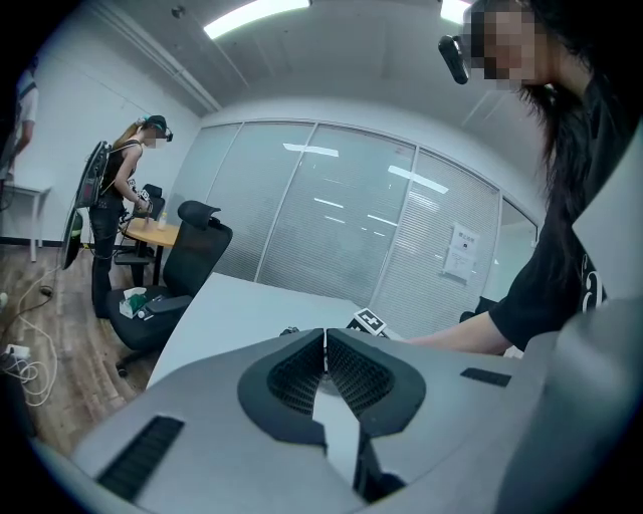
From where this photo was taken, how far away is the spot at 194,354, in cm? 24 cm.
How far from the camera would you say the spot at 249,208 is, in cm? 143 cm.
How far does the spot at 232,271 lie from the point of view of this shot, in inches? 57 in.
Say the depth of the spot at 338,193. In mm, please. 1299 mm.
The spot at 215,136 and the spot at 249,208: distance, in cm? 149 cm.
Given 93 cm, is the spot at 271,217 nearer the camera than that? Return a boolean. False
